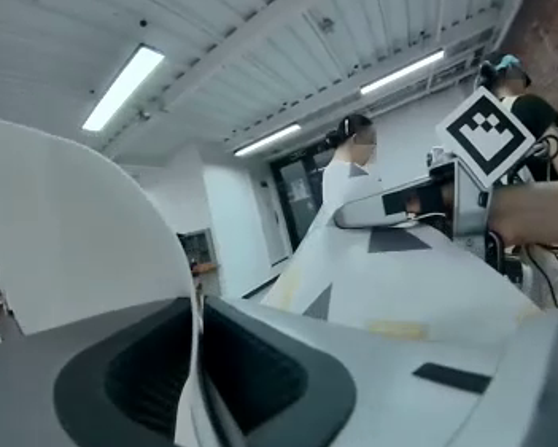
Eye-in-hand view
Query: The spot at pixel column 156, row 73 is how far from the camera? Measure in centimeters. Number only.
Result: 188.3
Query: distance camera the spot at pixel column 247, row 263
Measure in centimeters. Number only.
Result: 431.5
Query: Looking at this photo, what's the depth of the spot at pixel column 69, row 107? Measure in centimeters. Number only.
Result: 174.9
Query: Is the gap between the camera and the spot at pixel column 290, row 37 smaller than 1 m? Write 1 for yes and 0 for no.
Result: 0
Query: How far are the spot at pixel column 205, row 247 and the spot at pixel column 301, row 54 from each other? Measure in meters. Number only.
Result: 3.083
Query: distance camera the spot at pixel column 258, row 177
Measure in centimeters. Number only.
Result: 510.4
